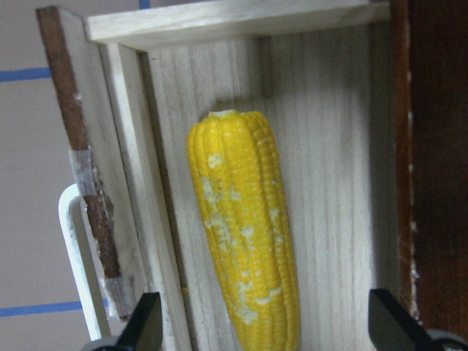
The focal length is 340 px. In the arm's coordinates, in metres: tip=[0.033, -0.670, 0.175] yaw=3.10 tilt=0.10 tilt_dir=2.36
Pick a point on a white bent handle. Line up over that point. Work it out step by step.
White bent handle: pixel (72, 222)
Where the gripper would land: (255, 271)
Gap right in the image ≈ -0.102 m
Gap up in the image ≈ 0.028 m
Image right, in the arm's axes = (cos(yaw), sin(yaw)) = (cos(3.10), sin(3.10)) = (-0.999, 0.042)
Image up, in the arm's axes = (-sin(yaw), cos(yaw)) = (-0.042, -0.999)
Move = gap right × image right + gap up × image up = -0.102 × (-0.999, 0.042) + 0.028 × (-0.042, -0.999) = (0.101, -0.032) m
New position = tip + move = (0.033, -0.670) + (0.101, -0.032) = (0.134, -0.702) m
Distance to move = √(0.101² + (-0.032)²) = 0.106 m
Lined up before moving (within 0.02 m)? 0.106 ≥ 0.02, so no
